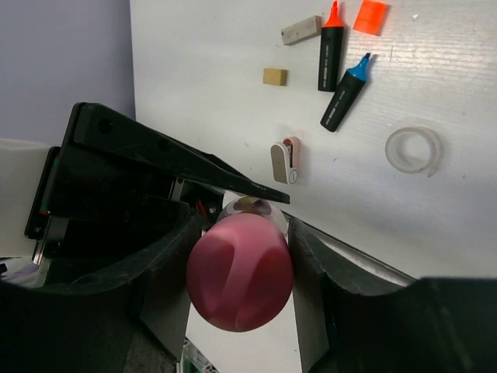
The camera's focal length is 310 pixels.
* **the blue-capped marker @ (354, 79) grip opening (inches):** 1.0
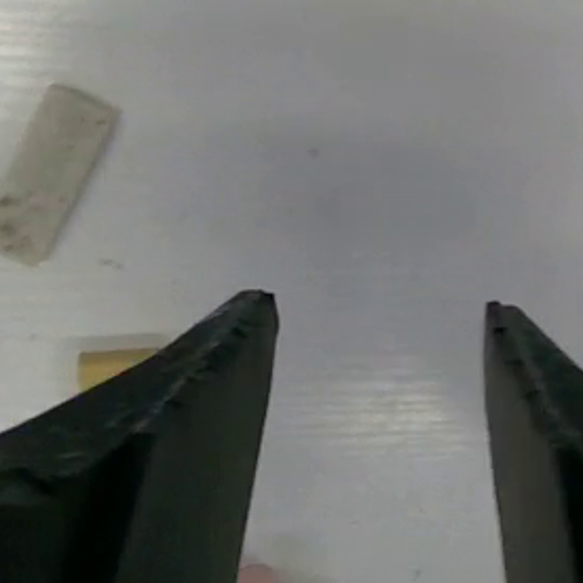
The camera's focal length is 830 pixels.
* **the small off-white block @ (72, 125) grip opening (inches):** 0.9
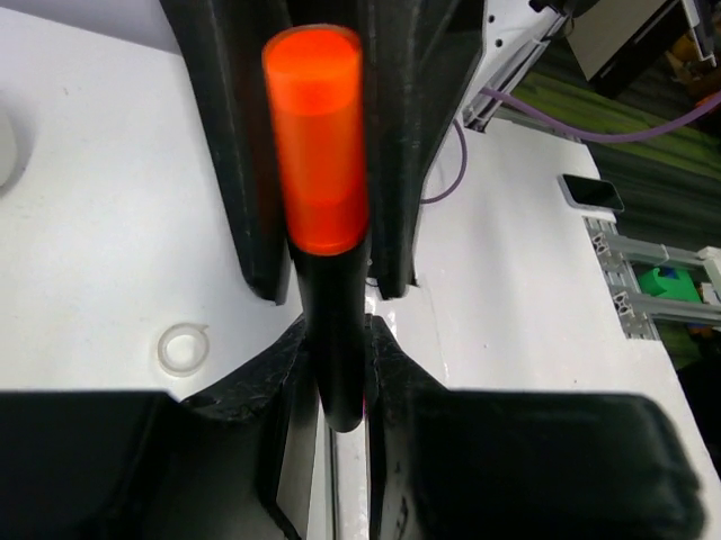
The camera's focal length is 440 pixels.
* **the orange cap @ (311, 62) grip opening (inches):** 0.6
